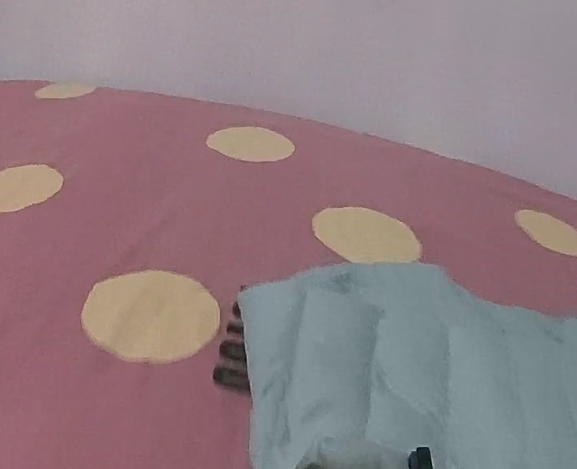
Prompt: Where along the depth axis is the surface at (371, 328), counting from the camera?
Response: 34.4 cm

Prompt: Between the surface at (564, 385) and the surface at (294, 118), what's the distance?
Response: 54.1 cm

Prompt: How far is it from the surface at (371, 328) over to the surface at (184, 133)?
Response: 41.8 cm

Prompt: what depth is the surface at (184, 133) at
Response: 65.2 cm

